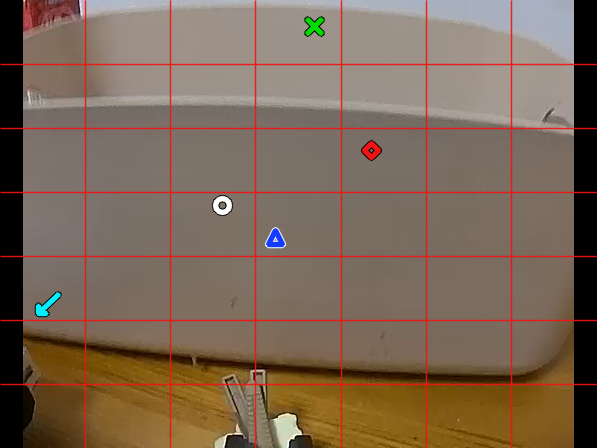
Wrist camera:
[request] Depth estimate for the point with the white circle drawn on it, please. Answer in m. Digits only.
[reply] 0.178
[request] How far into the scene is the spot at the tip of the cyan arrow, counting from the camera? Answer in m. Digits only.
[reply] 0.221
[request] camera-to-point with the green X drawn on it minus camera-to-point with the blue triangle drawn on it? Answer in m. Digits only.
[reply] 0.158
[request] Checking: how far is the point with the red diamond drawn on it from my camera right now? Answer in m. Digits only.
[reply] 0.163
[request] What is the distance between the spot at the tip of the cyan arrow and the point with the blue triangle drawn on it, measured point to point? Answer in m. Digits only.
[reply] 0.115
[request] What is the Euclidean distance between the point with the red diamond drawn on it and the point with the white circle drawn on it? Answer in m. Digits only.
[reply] 0.050
